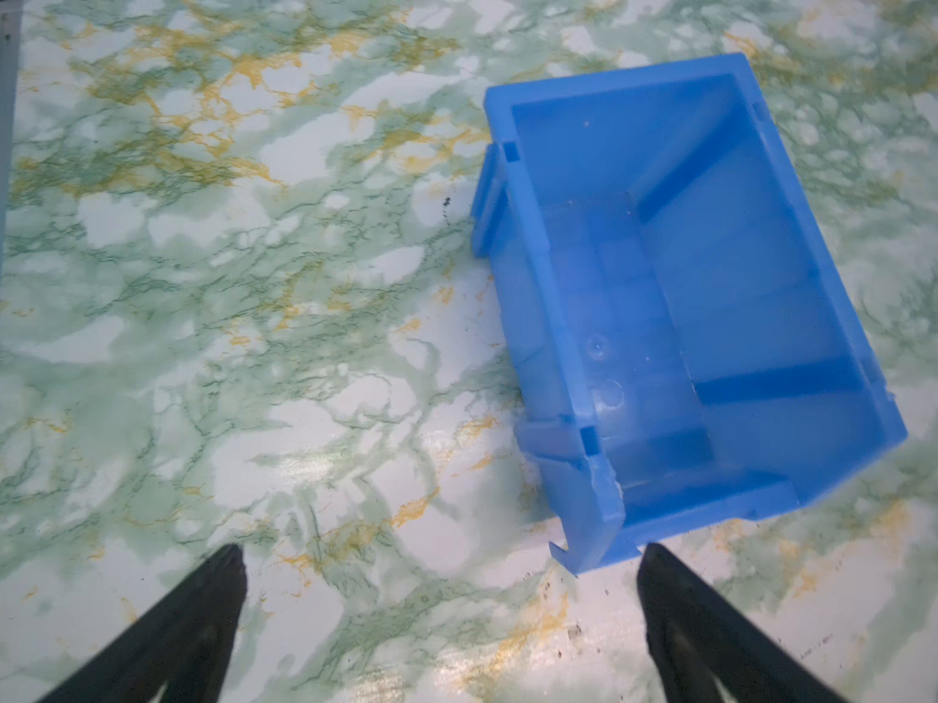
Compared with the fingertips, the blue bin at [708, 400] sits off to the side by 19.4 centimeters right.
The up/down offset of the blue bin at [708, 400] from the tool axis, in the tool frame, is 7.9 centimeters down.
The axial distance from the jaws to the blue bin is 17.1 centimeters.
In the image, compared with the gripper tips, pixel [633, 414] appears higher.
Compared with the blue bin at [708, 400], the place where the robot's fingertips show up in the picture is lower.
